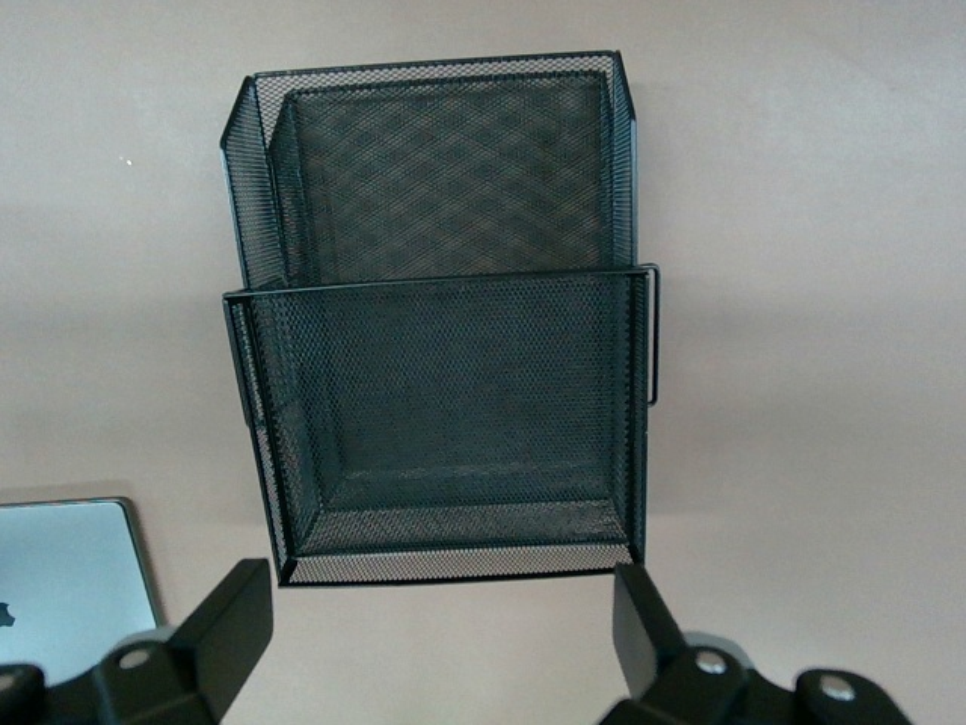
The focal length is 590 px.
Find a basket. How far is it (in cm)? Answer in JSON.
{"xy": [447, 426], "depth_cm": 51.5}
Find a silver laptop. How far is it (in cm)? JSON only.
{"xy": [76, 592], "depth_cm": 57.2}
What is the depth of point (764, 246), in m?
0.474
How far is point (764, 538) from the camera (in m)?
0.546
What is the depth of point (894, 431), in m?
0.515
